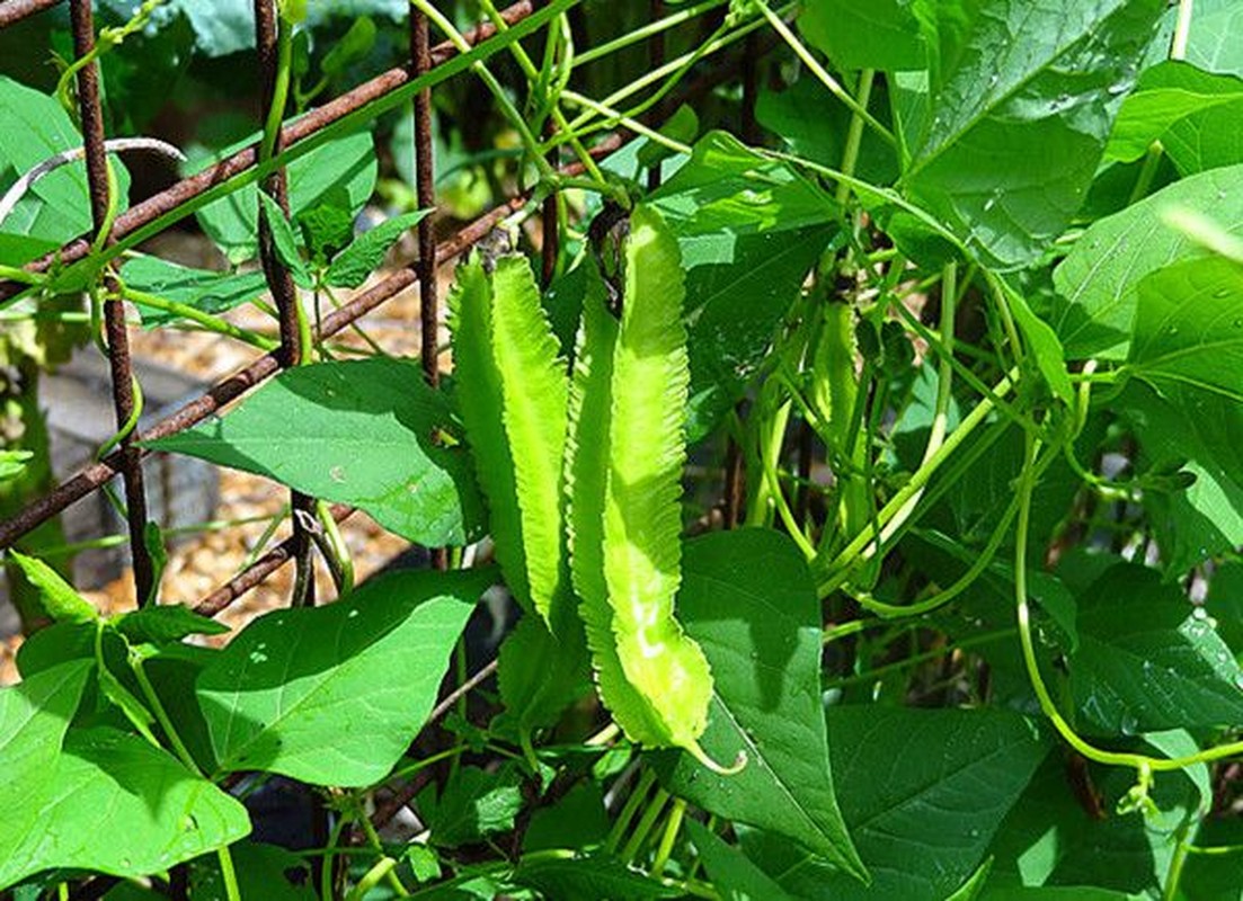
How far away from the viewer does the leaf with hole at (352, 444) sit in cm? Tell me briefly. Looks like 73.0 cm.
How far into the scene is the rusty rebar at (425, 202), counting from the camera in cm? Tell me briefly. It's roughly 80.6 cm from the lens.
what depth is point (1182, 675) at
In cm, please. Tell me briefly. It's roughly 86.8 cm from the lens.
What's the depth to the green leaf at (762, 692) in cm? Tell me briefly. 73.9 cm.
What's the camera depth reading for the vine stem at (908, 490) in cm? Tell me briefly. Maybe 82.4 cm.
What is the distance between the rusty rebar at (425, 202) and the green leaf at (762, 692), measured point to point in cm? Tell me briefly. About 19.0 cm, straight-line.
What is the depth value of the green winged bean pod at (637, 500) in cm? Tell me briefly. Maybe 71.6 cm.
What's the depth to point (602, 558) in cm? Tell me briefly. It's 72.0 cm away.
